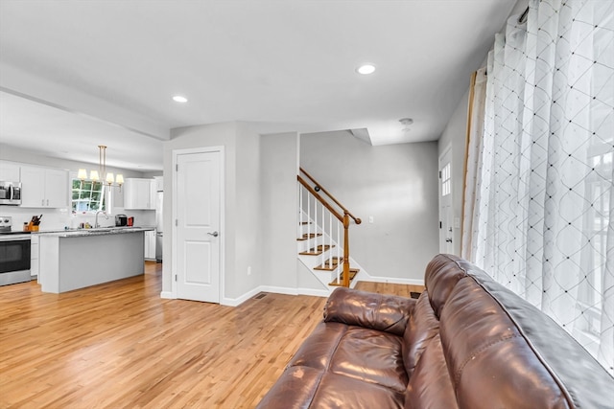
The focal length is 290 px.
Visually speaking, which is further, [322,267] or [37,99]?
[322,267]

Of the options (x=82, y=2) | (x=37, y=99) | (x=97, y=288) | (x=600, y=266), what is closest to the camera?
(x=600, y=266)

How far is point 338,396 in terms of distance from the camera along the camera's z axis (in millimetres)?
1157

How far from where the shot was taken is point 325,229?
5438 mm

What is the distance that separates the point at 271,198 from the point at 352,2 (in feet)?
10.0

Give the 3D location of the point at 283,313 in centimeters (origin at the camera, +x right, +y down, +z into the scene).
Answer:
(-28, 131, 348)

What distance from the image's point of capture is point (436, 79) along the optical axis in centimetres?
265

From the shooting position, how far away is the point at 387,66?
7.93 feet

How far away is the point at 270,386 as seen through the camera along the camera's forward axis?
2033 mm

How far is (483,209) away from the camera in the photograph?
6.51ft

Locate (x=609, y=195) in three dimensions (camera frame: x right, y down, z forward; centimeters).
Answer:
(90, -3, 87)

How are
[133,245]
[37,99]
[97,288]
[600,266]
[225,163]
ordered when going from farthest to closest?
[133,245] > [97,288] > [225,163] > [37,99] > [600,266]

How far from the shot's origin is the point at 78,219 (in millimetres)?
6668

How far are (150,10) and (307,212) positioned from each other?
159 inches

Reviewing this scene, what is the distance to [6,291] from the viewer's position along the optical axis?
446 cm

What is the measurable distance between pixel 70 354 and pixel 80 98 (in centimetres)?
242

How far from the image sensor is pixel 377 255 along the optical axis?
5.24m

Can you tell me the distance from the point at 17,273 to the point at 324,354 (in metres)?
6.08

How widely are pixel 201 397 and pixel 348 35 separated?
2616 millimetres

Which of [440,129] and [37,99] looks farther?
[440,129]

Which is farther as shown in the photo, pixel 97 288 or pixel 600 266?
pixel 97 288

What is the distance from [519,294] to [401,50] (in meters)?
1.79

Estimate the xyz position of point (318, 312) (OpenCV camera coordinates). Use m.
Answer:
(0.13, 1.31, 3.52)
